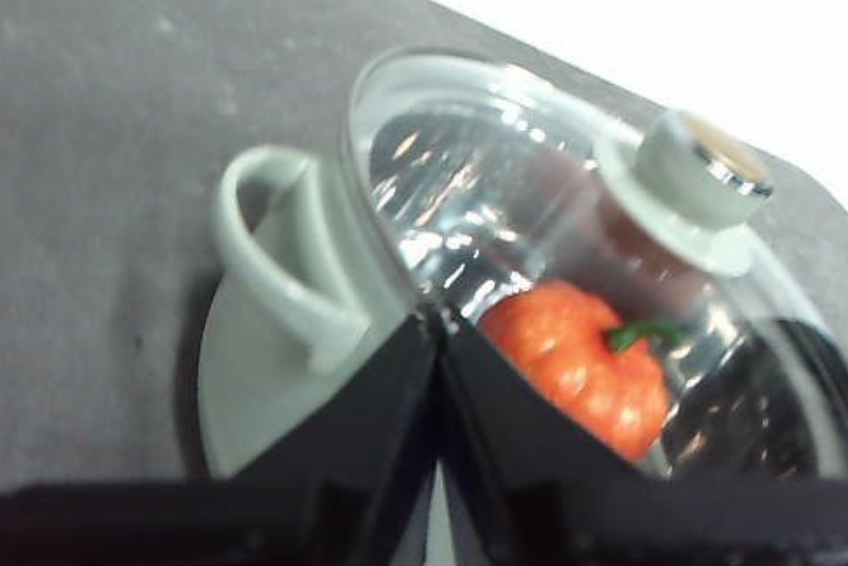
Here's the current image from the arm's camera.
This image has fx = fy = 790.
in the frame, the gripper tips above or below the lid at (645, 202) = below
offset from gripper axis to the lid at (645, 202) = 0.071 metres right / 0.033 metres down
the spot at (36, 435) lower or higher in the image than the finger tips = lower
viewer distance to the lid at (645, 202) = 0.269 metres
